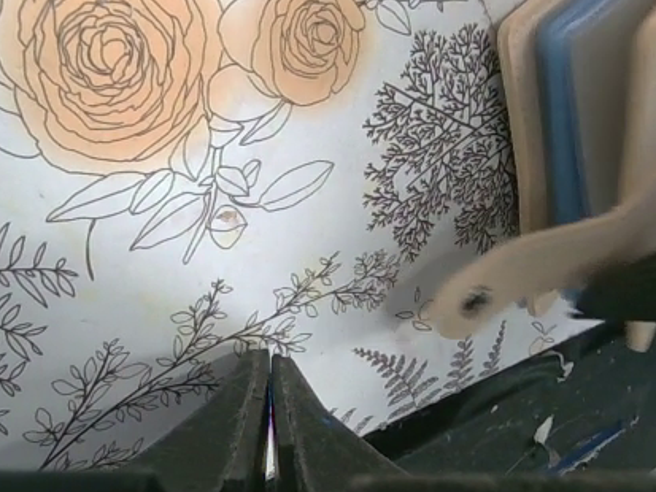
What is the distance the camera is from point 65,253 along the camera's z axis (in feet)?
0.366

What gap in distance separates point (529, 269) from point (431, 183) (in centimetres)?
3.4

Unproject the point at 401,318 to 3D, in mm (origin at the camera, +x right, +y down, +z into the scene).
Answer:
(21, 21, 181)

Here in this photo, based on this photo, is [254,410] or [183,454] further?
[254,410]

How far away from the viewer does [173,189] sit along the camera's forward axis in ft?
0.398

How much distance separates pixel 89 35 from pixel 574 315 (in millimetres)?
207

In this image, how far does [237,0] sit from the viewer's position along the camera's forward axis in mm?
117

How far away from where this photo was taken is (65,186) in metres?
0.108

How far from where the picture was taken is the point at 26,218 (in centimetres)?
10.5

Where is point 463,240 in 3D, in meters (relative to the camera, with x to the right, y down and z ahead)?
(0.039, -0.001, 0.186)

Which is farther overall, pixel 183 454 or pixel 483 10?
pixel 483 10

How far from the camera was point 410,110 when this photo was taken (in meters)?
0.154

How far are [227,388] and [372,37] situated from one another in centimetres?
8.1

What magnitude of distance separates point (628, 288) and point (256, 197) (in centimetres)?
9.6

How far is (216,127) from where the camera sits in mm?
123

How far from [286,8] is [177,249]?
52 mm

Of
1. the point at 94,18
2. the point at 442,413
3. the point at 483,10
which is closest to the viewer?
the point at 94,18

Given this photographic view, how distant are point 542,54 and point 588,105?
2.3 centimetres

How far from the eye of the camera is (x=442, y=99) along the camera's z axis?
6.30 inches

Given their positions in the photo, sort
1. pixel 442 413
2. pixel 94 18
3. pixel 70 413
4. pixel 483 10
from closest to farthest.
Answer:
pixel 94 18 → pixel 70 413 → pixel 483 10 → pixel 442 413

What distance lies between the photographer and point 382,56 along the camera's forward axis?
143 millimetres

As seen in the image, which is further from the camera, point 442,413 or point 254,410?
point 442,413

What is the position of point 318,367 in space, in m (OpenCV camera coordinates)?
(-0.003, 0.033, 0.166)
